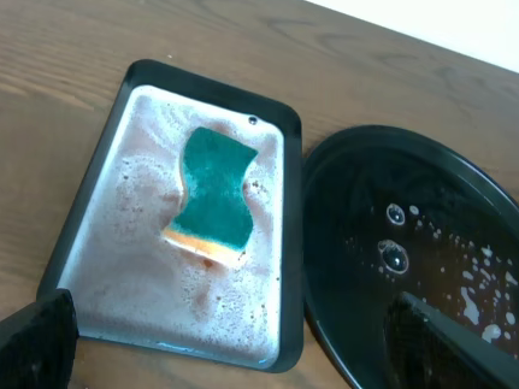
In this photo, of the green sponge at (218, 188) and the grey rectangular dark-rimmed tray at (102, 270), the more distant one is the green sponge.
